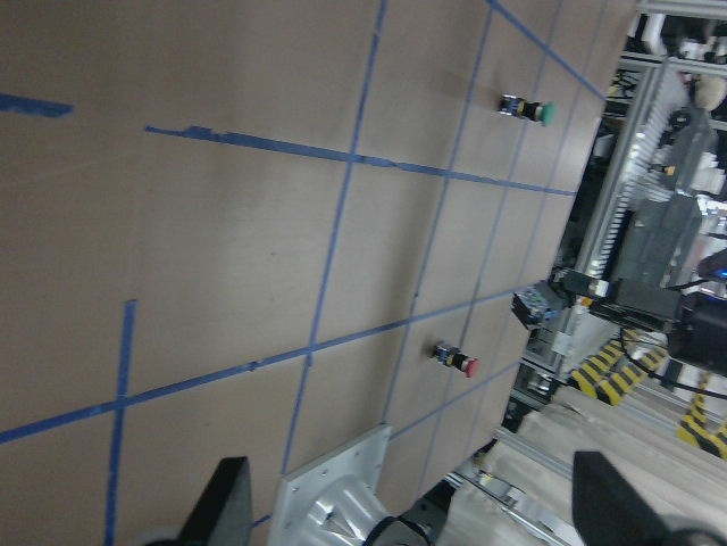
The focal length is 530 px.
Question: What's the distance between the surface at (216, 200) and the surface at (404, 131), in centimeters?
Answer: 28.5

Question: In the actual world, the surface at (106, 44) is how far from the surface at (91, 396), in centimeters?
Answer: 27.3

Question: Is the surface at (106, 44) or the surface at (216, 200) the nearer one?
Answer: surface at (106, 44)

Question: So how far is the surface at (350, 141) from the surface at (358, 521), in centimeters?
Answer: 54.6

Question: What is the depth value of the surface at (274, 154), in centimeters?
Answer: 49.9

